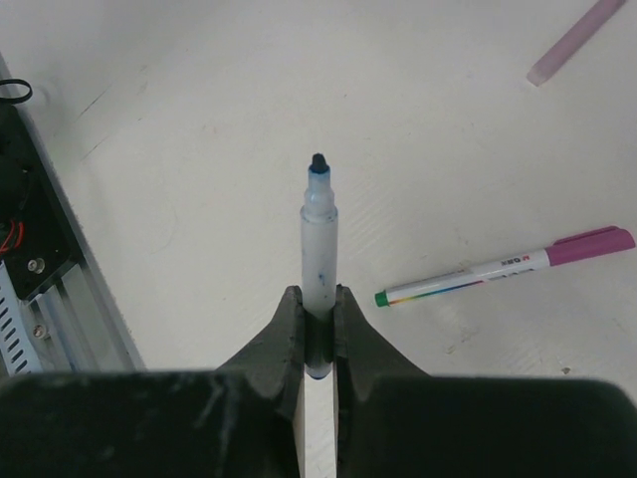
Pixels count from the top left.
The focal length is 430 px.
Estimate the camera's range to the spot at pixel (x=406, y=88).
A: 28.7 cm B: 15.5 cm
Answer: A
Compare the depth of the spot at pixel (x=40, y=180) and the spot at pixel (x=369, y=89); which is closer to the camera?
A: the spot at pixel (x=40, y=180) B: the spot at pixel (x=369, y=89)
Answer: B
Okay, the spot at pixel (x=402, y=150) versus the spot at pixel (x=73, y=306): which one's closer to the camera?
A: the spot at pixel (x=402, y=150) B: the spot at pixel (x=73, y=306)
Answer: A
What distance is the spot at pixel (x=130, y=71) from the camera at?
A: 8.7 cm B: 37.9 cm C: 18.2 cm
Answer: B
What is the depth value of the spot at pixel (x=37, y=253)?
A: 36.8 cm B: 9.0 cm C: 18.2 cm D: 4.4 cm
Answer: A
